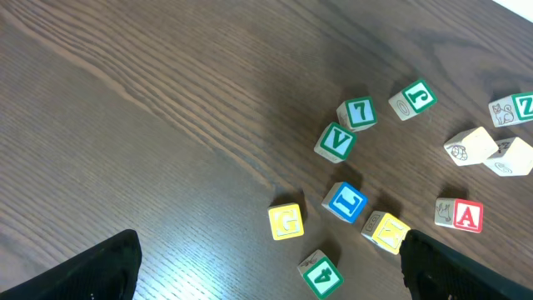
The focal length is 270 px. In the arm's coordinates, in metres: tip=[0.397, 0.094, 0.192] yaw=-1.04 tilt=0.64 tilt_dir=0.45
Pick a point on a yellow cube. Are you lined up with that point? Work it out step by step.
Yellow cube: pixel (284, 213)
Going straight down, the gripper lands at: (255, 214)
Error right in the picture: about 0.027 m
Error up in the picture: about 0.003 m
Picture right, in the arm's axes = (cos(yaw), sin(yaw)) = (cos(-1.04), sin(-1.04)) = (0.506, -0.862)
Picture up, in the arm's axes = (-sin(yaw), cos(yaw)) = (0.862, 0.506)
Move = error right * picture right + error up * picture up = 0.027 * (0.506, -0.862) + 0.003 * (0.862, 0.506) = (0.016, -0.022) m
Goal = tip + move = (0.397, 0.094) + (0.016, -0.022) = (0.413, 0.072) m
Length of the move = sqrt(0.016^2 + (-0.022)^2) = 0.027 m
Lined up (within 0.02 m)? 0.027 >= 0.02, so no
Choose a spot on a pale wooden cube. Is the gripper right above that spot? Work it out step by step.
Pale wooden cube: pixel (470, 147)
Going straight down, the gripper lands at: (255, 214)
Error right in the picture: about 0.223 m
Error up in the picture: about 0.071 m
Picture right, in the arm's axes = (cos(yaw), sin(yaw)) = (cos(-1.04), sin(-1.04)) = (0.506, -0.862)
Picture up, in the arm's axes = (-sin(yaw), cos(yaw)) = (0.862, 0.506)
Move = error right * picture right + error up * picture up = 0.223 * (0.506, -0.862) + 0.071 * (0.862, 0.506) = (0.174, -0.156) m
Goal = tip + move = (0.397, 0.094) + (0.174, -0.156) = (0.571, -0.062) m
Length of the move = sqrt(0.174^2 + (-0.156)^2) = 0.234 m
Lined up (within 0.02 m)? 0.234 >= 0.02, so no
